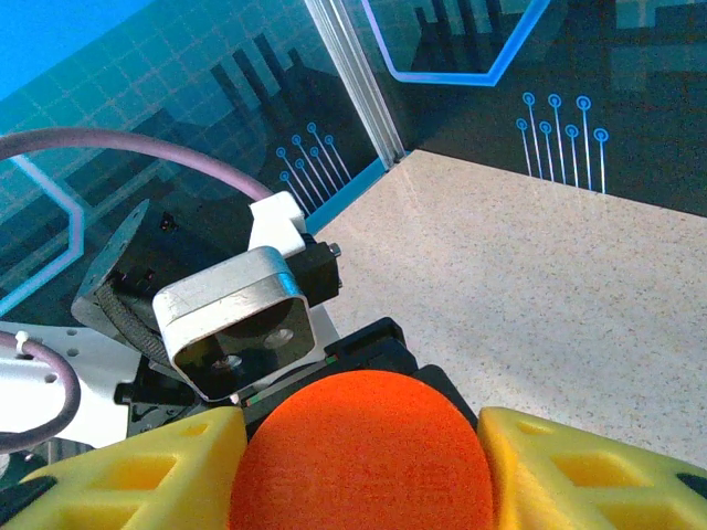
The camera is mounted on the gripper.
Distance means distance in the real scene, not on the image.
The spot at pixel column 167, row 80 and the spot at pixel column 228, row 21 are 5.0 inches apart.
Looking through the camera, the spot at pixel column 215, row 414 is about 3.4 inches away.
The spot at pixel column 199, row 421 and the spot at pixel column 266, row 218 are 3.6 inches apart.
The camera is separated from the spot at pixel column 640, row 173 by 19.4 inches.
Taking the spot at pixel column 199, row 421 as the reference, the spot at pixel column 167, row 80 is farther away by 21.4 inches.
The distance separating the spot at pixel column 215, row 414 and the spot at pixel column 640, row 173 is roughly 21.9 inches.
